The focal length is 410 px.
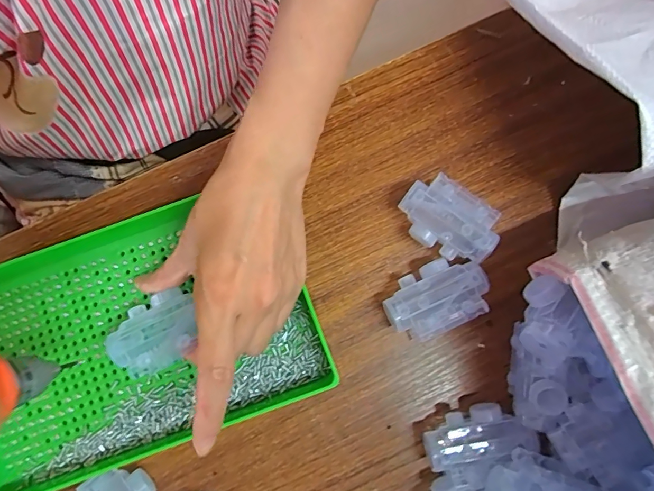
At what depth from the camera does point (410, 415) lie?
0.29 m

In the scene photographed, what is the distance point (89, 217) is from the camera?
1.019ft

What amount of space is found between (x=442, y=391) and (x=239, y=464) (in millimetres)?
153

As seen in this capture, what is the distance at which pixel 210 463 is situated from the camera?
289mm

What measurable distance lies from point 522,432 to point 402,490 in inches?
3.55

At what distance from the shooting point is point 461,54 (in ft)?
1.07

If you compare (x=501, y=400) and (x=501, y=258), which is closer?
(x=501, y=400)

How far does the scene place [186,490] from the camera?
28.3 centimetres

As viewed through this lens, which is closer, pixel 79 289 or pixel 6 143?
pixel 79 289

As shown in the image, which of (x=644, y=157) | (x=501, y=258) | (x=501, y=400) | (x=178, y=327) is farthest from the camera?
(x=501, y=258)

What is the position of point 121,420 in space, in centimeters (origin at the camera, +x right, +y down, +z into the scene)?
(-14.0, 11.9, 27.8)

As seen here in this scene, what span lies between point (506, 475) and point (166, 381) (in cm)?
22.3

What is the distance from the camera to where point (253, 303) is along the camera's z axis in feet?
0.73

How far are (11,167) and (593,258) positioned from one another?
0.45m

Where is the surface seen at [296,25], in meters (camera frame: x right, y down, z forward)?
(-0.017, -0.122, 0.229)

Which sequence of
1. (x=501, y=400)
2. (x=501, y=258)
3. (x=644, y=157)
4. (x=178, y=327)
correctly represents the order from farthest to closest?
(x=501, y=258), (x=501, y=400), (x=178, y=327), (x=644, y=157)

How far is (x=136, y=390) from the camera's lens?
11.09 inches

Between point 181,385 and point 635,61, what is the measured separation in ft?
1.10

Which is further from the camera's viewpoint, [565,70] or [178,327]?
[565,70]

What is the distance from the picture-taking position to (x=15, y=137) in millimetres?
326

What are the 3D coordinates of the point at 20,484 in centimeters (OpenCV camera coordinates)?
(-20.6, 16.1, 27.4)

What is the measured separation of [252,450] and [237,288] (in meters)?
0.14

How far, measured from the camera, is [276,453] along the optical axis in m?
0.29
